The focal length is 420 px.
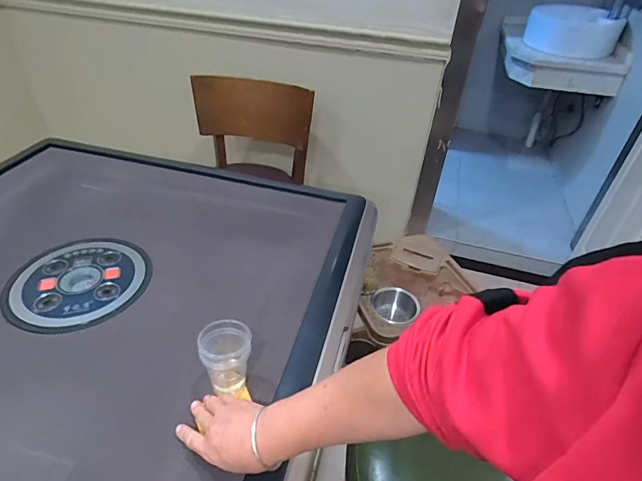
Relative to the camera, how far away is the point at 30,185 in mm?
973

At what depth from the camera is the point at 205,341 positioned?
0.537m

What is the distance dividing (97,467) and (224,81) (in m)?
1.303

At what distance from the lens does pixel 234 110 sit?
158.4cm

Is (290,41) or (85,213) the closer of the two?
(85,213)

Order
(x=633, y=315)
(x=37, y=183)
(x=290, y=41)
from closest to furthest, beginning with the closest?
(x=633, y=315), (x=37, y=183), (x=290, y=41)

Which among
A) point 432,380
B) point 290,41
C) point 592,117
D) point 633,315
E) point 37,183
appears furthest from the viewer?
point 592,117

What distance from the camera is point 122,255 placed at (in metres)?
0.795

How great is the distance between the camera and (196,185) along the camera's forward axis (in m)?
1.006

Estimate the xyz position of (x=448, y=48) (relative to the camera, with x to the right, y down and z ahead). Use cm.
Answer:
(48.4, -72.8, 157.7)

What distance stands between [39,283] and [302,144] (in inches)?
43.54

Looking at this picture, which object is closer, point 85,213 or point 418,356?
point 418,356

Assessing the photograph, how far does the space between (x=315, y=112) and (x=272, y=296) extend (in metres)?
1.281

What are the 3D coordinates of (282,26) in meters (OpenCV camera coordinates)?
(-0.135, -0.752, 1.460)

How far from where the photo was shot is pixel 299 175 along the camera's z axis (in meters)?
1.786

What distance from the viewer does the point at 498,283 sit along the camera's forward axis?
198.7 centimetres

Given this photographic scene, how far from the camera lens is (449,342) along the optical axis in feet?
1.062

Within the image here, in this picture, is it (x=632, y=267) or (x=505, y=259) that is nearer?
(x=632, y=267)

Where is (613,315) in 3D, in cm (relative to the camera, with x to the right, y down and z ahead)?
(13.6, 3.5, 19.3)

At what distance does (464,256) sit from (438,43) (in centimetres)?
98.2

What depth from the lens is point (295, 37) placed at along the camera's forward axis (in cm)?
150.2

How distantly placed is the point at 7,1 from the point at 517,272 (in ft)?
8.385

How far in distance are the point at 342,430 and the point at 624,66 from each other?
2310 millimetres
